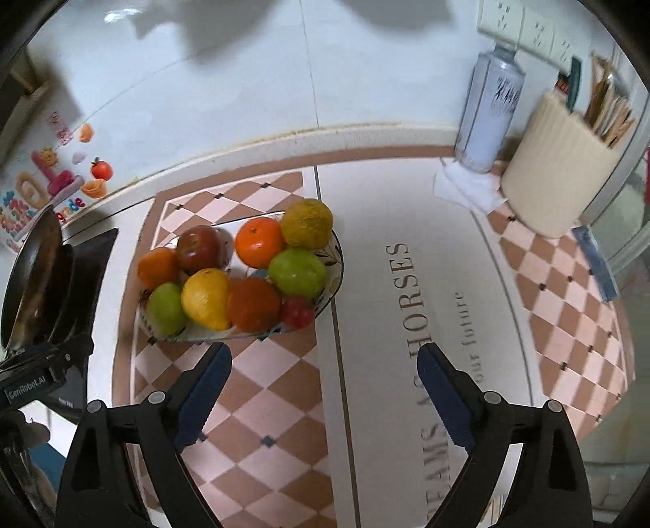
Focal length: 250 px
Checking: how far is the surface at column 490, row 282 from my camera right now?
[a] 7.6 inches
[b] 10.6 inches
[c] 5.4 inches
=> b
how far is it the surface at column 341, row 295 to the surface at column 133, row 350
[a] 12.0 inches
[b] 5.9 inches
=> a
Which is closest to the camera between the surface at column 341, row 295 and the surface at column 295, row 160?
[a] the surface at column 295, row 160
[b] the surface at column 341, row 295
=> b
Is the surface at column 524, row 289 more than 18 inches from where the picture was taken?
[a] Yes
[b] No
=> b
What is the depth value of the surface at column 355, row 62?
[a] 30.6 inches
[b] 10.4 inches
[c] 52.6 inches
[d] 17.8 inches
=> b
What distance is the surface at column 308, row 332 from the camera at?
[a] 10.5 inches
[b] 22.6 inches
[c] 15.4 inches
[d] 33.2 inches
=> a
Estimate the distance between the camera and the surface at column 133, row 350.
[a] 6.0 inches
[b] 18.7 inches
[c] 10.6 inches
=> c
